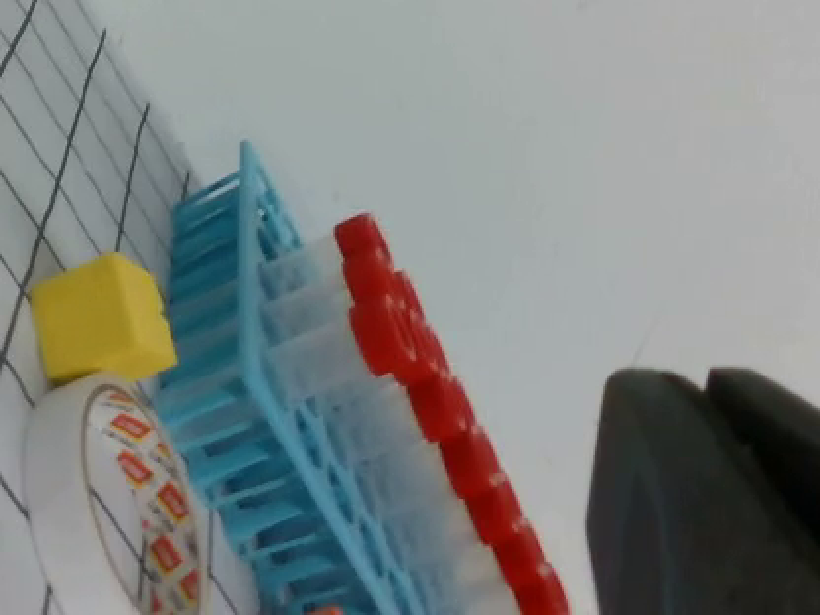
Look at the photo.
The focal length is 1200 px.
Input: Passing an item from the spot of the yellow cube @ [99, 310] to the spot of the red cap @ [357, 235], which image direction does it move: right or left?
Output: right
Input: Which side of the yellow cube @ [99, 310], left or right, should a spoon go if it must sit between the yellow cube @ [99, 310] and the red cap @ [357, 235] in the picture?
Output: right
